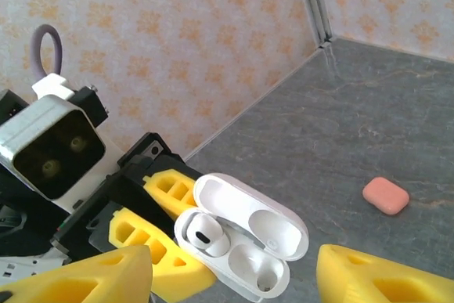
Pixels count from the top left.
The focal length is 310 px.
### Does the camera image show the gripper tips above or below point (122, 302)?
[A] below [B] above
[B]

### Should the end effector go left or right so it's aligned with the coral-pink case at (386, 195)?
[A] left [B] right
[B]

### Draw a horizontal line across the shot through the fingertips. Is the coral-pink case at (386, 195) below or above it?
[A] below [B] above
[B]

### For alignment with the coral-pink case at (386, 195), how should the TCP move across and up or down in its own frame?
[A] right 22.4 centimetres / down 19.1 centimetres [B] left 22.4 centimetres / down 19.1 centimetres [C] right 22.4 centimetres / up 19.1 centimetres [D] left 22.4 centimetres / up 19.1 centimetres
[A]

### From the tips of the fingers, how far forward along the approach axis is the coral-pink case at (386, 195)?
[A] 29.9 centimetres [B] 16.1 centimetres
[A]

